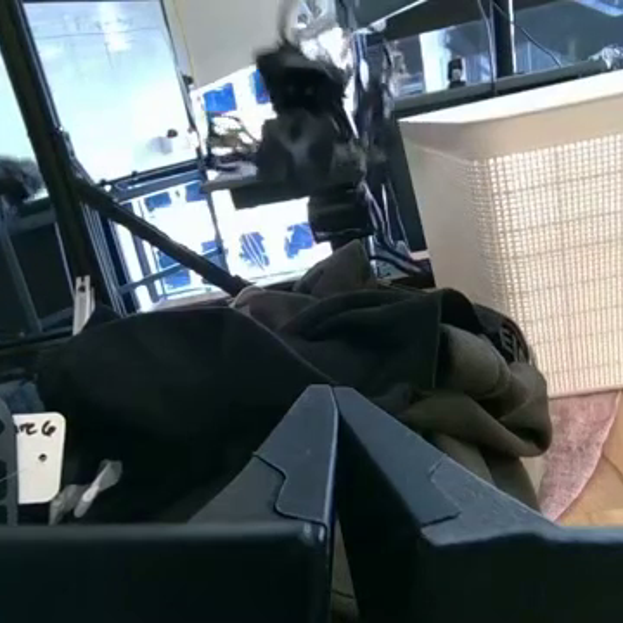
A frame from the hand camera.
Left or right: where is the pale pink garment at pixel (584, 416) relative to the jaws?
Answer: Right.
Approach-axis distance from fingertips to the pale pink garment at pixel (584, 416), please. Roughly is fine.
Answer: Around 258 mm.
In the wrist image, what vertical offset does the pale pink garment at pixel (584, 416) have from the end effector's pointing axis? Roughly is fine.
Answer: 156 mm down.
